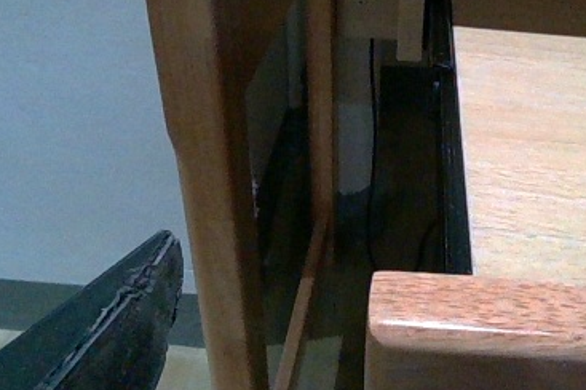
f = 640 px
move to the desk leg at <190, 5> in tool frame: 0.105 meters to the left, 0.042 meters down and 0.242 meters forward
